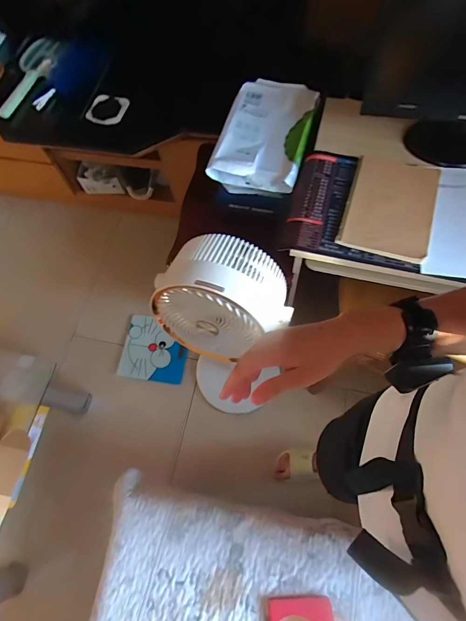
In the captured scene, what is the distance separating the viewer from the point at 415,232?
0.760m

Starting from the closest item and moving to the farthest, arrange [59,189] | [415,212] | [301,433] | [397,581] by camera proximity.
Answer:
[397,581]
[415,212]
[301,433]
[59,189]

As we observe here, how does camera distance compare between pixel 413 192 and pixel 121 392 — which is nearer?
pixel 413 192

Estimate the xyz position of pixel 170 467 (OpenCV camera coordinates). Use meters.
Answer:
(-0.234, 0.589, 1.320)

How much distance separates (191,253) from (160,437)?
90.6 centimetres

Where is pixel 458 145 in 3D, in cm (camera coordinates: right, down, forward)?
(52.4, -38.3, 81.6)

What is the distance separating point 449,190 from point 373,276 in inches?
10.14

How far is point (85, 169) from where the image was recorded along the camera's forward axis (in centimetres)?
149.7

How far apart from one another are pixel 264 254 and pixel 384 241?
0.846ft

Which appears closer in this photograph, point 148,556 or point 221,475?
point 148,556

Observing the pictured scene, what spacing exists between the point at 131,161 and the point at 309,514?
1.446 metres

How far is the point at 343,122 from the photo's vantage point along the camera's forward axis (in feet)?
3.022

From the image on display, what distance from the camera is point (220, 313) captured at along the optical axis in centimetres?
70.3

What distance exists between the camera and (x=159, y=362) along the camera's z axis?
1.427 m

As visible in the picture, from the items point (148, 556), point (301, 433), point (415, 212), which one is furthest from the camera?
point (301, 433)

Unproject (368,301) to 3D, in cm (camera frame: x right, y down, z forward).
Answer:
(35.9, -2.4, 93.3)

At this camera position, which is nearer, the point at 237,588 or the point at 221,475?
the point at 237,588

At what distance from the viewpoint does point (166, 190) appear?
154.3 cm

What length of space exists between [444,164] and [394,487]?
0.775 metres

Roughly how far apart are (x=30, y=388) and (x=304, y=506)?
95.5 cm

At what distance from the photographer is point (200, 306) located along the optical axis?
70.7cm

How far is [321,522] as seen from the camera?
91.6cm

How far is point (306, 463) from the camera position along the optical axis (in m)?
1.225
